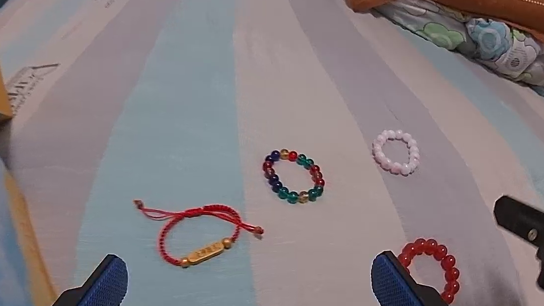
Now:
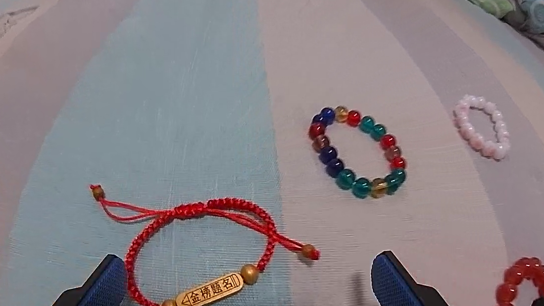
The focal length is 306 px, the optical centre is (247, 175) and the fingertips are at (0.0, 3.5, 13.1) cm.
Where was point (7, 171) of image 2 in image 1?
[71, 192]
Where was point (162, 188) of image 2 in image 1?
[177, 201]
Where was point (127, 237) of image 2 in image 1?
[159, 228]
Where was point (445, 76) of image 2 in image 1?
[372, 116]
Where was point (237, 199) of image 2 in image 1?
[220, 205]
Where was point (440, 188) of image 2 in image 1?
[350, 196]
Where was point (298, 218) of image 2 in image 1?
[254, 214]
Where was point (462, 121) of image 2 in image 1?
[376, 150]
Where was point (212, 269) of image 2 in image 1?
[206, 241]
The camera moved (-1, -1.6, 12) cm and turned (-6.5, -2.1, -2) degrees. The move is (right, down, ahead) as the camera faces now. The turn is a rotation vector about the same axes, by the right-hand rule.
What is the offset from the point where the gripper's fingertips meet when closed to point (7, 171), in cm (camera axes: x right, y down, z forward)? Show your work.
Match in image 1: (71, 192)
Lens distortion: too large to triangulate
Depth ≈ 15.3 cm
Right of the camera ≈ -15.6 cm
Down from the camera ≈ -0.2 cm
Offset = (right, down, depth) − fingertips = (-15.6, -0.2, 15.3) − (0.0, 3.5, 13.1) = (-15.6, -3.7, 2.2) cm
Between the fingers? no
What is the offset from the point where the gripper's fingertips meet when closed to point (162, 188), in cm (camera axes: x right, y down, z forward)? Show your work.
Match in image 1: (177, 201)
Lens distortion: small
Without the rotation = (177, 201) rotated by (6.5, 2.1, 2) degrees = (189, 164)
Shift in x = 189 − 162 = 27 px
Pixels from centre = 189 − 247 = -58 px
Depth = (focal length × move right − pixels from centre × move ahead) / shift = (306 × (-1) − (-58) × 12) / 27 = (-306 − (-696)) / 27 = 390 / 27 = 14.4 cm
Right of the camera = (x − centre x) × depth / focal length = (162 − 247) × 14.4 / 306 = -4.0 cm
Down from the camera = (y − centre y) × depth / focal length = (188 − 175) × 14.4 / 306 = 0.6 cm
Offset = (right, down, depth) − fingertips = (-4.0, 0.6, 14.4) − (0.0, 3.5, 13.1) = (-4.0, -2.9, 1.3) cm
Between the fingers? no
